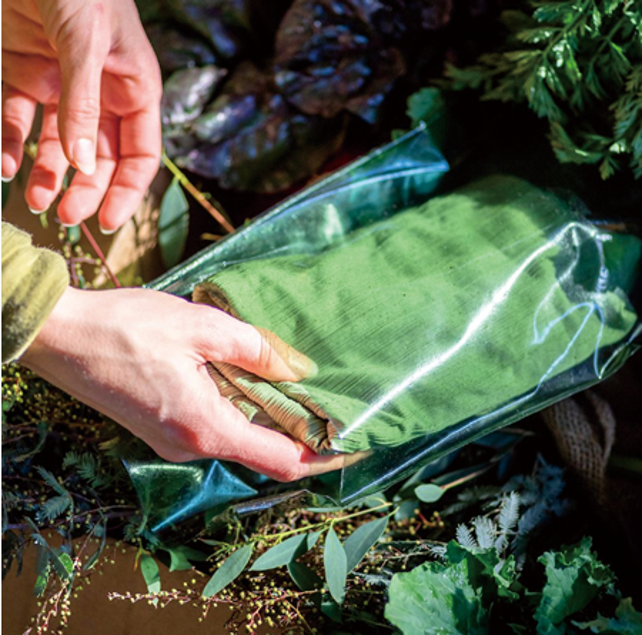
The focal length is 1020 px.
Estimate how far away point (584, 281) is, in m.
0.555
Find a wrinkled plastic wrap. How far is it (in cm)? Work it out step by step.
Location: (408, 318)
Endpoints: (130, 468), (639, 241)
Apparent span = √((639 − 130)² + (468 − 241)²) = 557 px
Actual span ≈ 29.2 cm
Depth = focal length × actual span / apparent span = 1020 × 29.2 / 557 = 53.5 cm
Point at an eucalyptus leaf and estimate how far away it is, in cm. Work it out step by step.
Location: (173, 224)
Endpoints: (170, 267), (176, 177)
Apparent span = √((176 − 170)² + (267 − 177)²) = 90 px
Actual span ≈ 6.1 cm
Depth = focal length × actual span / apparent span = 1020 × 6.1 / 90 = 69.1 cm
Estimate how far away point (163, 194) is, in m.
0.706
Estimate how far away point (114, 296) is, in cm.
48.6
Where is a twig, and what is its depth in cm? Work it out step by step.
Location: (197, 194)
Endpoints: (163, 150), (231, 231)
Apparent span = √((231 − 163)² + (231 − 150)²) = 106 px
Actual span ≈ 7.2 cm
Depth = focal length × actual span / apparent span = 1020 × 7.2 / 106 = 69.3 cm
